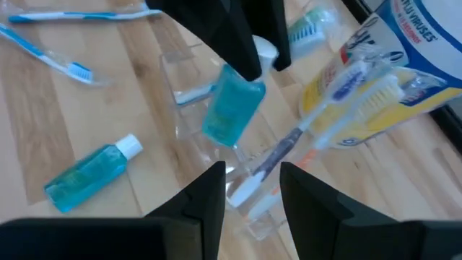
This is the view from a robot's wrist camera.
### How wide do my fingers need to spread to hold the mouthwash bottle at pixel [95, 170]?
About 0.032 m across.

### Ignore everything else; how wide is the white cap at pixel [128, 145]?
Best guess: 0.020 m.

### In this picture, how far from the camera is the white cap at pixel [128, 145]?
Around 0.240 m.

